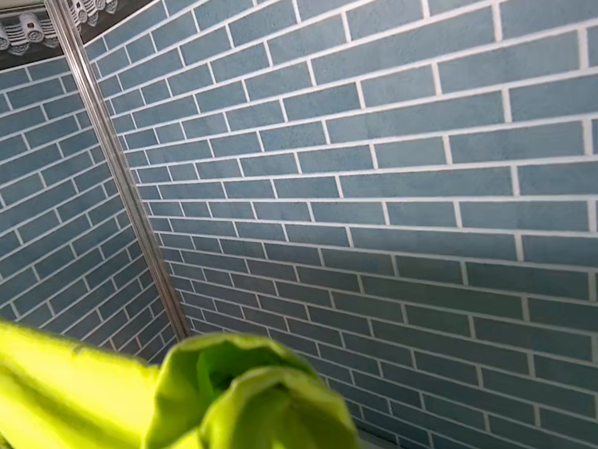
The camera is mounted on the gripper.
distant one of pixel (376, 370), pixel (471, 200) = pixel (376, 370)
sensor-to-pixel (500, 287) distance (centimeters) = 58.3
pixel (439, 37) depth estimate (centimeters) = 46.4
